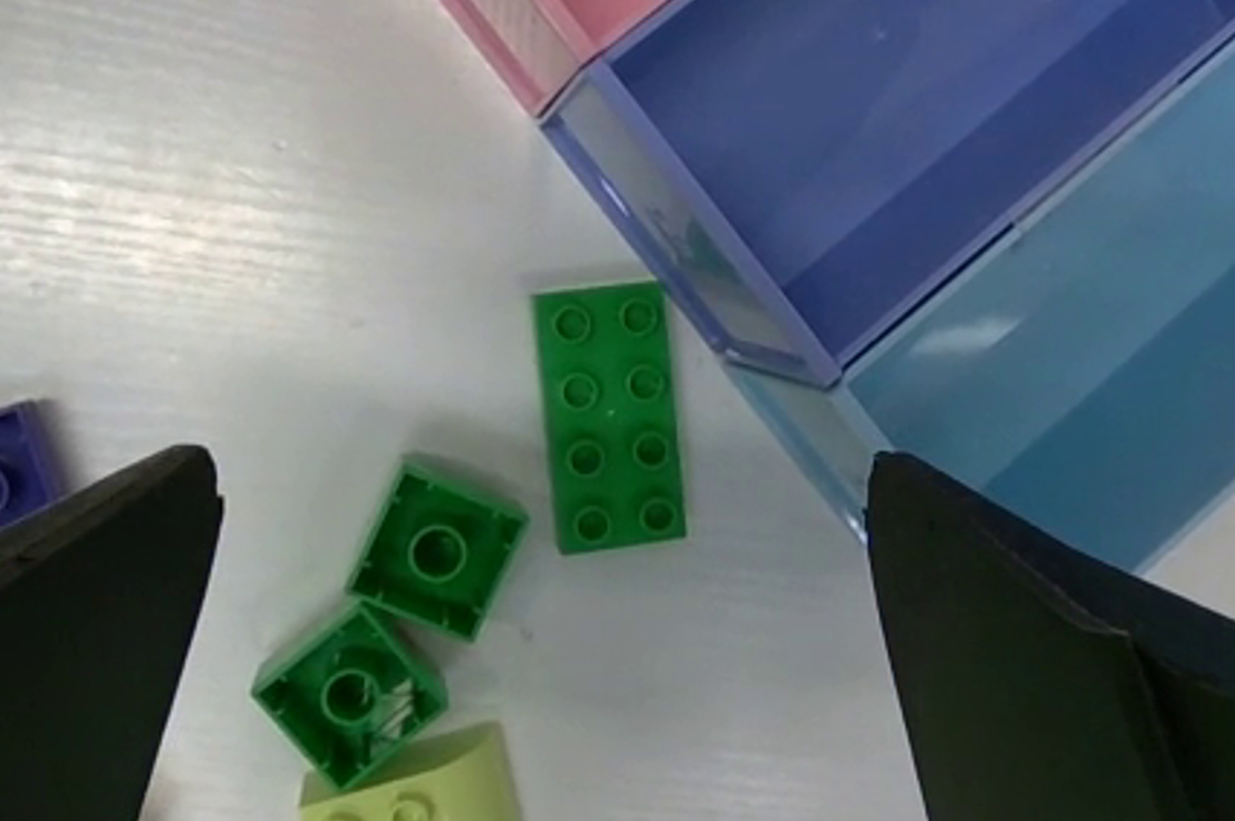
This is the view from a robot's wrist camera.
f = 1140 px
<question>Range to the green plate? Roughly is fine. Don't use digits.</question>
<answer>Twenty-seven centimetres</answer>
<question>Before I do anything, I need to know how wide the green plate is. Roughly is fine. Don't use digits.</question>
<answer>Three centimetres</answer>
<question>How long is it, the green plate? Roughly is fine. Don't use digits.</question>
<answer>Six centimetres</answer>
